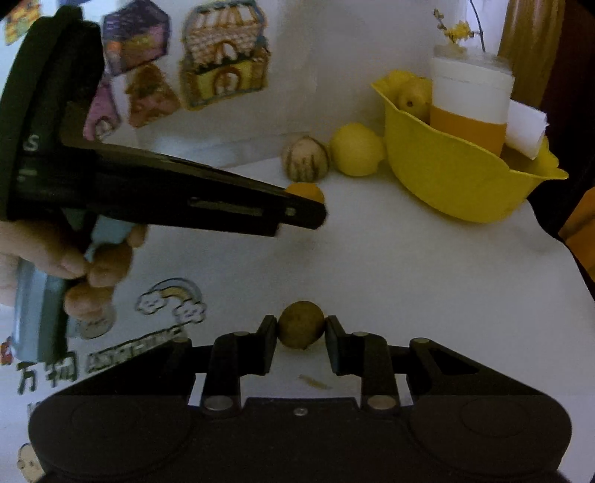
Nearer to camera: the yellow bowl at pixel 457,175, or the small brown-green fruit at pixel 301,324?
the small brown-green fruit
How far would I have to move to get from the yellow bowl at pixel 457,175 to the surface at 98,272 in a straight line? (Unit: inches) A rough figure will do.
roughly 10 in
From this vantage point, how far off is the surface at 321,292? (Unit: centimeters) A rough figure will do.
roughly 20 cm
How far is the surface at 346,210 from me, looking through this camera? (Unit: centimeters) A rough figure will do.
roughly 25 cm
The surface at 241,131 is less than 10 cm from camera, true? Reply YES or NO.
NO
